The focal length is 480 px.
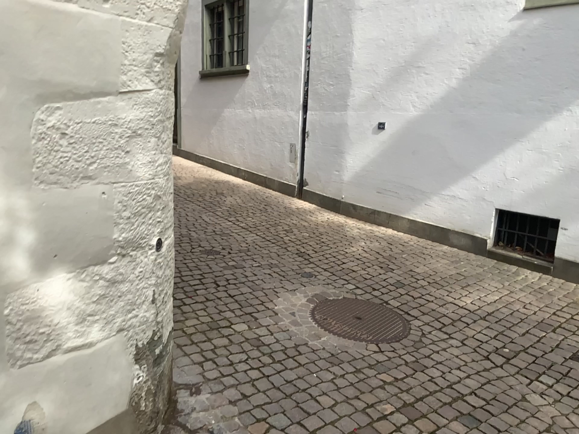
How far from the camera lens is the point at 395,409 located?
95.7 inches

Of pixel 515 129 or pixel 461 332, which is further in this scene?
pixel 515 129

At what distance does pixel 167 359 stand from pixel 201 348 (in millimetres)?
690

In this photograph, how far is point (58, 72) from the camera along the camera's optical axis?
5.00 feet

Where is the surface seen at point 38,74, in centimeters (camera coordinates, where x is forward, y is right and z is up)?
(147, -76, 44)

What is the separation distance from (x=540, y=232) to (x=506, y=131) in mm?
1011

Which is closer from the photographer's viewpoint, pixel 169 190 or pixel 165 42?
pixel 165 42

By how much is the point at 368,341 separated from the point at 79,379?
1.91 meters

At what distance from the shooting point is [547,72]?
426 cm

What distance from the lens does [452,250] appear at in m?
4.88

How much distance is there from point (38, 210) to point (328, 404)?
64.9 inches

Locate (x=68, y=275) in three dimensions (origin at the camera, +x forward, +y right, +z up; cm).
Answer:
(168, -76, -21)

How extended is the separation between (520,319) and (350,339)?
1.36m

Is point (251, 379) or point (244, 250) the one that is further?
point (244, 250)

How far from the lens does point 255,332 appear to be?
308cm

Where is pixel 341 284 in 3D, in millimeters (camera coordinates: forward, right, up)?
(4027, 476, -567)

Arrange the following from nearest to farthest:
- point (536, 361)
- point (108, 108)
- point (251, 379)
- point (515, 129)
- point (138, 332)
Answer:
point (108, 108) < point (138, 332) < point (251, 379) < point (536, 361) < point (515, 129)

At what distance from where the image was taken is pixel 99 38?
5.31 feet

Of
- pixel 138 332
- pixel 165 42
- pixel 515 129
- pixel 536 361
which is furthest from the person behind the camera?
pixel 515 129

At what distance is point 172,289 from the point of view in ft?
6.98

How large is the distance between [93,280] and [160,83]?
2.60ft

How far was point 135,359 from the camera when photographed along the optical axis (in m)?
2.02

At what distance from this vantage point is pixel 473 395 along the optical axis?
8.60ft
